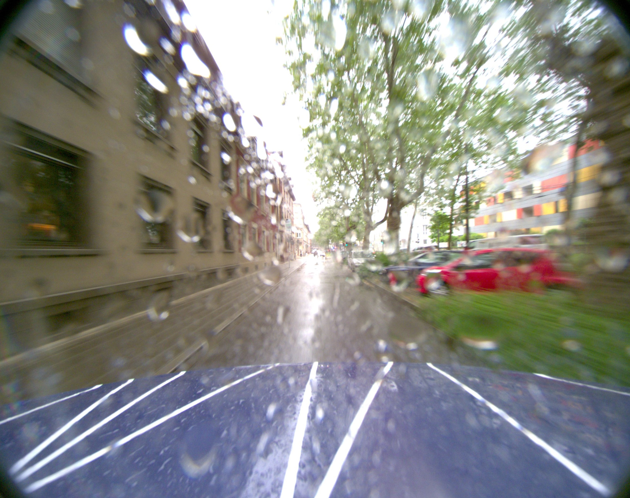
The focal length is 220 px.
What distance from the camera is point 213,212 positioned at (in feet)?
31.3

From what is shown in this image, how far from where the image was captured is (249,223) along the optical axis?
1456cm

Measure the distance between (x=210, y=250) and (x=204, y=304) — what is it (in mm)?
3016

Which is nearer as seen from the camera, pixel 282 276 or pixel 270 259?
pixel 282 276

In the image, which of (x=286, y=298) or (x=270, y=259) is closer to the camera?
(x=286, y=298)

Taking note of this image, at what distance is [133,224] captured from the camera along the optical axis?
5.42 metres

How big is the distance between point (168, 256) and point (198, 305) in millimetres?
1731

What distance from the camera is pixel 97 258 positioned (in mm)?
4413

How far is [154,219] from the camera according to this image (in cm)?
653

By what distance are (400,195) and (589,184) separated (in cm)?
1045

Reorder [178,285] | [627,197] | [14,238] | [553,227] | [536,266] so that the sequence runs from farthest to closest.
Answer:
[553,227] → [178,285] → [536,266] → [14,238] → [627,197]

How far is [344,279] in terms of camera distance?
11651 millimetres

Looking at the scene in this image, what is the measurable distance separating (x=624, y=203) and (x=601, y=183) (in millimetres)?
339

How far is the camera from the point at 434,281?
643 centimetres

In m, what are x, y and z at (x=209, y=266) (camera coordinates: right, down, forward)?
(-4.40, 0.63, 9.07)

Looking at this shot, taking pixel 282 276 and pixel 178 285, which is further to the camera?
pixel 282 276

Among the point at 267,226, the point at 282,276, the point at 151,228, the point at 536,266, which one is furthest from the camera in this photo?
the point at 267,226

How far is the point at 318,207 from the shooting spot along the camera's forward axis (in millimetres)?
35343

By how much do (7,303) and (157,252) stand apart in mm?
3312

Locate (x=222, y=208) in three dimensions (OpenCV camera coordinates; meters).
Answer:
(-4.43, -2.00, 10.46)

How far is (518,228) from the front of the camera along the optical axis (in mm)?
26111

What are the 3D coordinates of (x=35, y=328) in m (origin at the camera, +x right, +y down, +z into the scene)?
(-4.39, 1.21, 3.45)

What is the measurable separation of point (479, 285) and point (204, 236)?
373 inches
